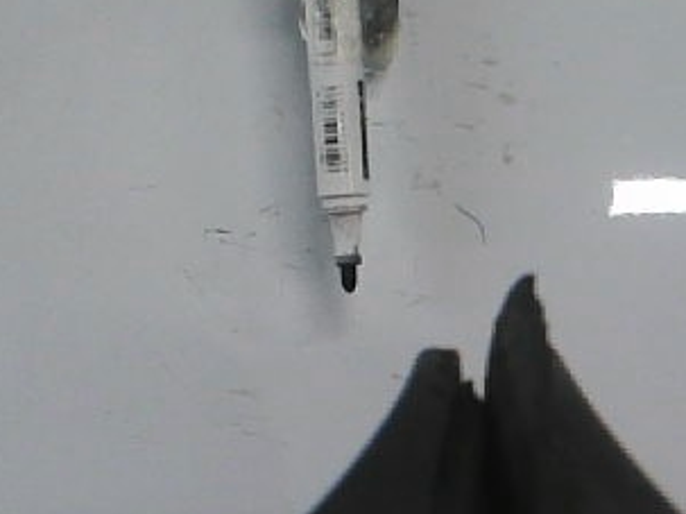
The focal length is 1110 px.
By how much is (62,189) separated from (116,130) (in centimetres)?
2.3

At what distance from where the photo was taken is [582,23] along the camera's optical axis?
317mm

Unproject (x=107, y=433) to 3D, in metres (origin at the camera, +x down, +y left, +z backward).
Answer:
(0.050, 0.067, -0.340)

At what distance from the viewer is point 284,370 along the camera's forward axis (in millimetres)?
331

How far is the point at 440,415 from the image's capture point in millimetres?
107

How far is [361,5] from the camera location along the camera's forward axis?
1.012 feet

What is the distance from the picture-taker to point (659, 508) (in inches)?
3.43

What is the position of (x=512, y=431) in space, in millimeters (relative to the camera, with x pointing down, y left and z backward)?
(17, -16, -107)

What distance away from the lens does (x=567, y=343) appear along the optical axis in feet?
1.04

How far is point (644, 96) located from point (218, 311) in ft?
0.46

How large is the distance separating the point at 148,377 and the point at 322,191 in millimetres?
77

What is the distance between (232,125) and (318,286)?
54 millimetres

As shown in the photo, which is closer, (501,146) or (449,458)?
(449,458)

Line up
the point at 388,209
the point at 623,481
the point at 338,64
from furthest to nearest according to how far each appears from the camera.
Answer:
the point at 388,209 → the point at 338,64 → the point at 623,481

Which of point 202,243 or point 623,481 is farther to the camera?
point 202,243

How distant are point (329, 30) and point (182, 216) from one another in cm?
7.3

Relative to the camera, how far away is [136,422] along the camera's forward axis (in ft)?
1.11

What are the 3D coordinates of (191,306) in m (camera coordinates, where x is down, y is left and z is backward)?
(0.014, 0.044, -0.336)

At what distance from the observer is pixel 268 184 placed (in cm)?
33.2

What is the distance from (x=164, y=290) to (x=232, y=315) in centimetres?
2.1

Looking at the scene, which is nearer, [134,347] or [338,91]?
[338,91]

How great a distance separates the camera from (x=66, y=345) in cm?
34.2

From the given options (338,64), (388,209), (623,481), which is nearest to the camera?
(623,481)
